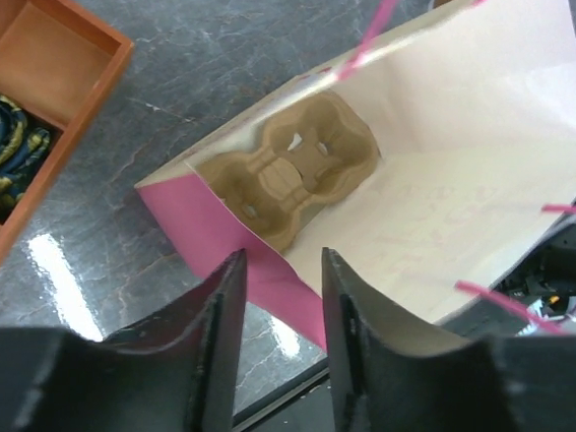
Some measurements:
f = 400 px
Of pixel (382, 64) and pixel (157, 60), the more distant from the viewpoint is pixel (157, 60).
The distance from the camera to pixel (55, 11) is 12 in.
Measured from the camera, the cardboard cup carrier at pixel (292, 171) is 15 in away.
